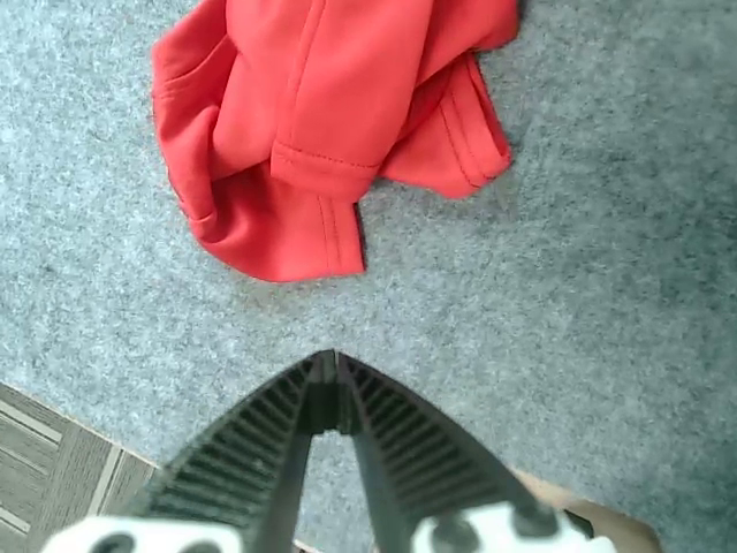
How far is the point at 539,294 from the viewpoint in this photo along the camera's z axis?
24.6cm

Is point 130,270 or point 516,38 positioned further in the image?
point 130,270

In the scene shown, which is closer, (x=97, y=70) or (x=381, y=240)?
(x=381, y=240)

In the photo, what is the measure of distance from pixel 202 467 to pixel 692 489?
9.27 inches

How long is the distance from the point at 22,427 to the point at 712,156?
1321 mm

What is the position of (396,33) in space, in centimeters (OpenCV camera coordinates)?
(1.1, -9.1, 19.5)

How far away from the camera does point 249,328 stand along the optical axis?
279 mm

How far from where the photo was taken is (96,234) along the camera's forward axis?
29.2 cm

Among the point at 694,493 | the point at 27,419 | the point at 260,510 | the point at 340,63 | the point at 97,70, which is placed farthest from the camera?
the point at 27,419

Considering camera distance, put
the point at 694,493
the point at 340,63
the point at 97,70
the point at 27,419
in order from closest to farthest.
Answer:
1. the point at 340,63
2. the point at 694,493
3. the point at 97,70
4. the point at 27,419

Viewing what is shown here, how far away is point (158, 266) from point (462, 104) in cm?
18.1

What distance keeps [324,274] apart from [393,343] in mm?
49

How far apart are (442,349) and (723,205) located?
140 mm

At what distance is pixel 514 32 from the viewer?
0.23 meters

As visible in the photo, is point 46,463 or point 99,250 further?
point 46,463

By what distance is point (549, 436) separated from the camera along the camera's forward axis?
0.25m

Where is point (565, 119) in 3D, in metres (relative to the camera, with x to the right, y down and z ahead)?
(0.091, -0.072, 0.238)

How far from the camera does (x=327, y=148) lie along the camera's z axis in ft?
0.71

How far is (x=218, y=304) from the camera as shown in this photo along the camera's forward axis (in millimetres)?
282

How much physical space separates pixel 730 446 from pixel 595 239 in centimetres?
11.1

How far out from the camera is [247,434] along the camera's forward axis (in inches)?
4.03

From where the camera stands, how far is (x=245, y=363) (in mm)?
281

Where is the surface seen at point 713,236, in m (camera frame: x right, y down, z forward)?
(0.153, -0.018, 0.230)
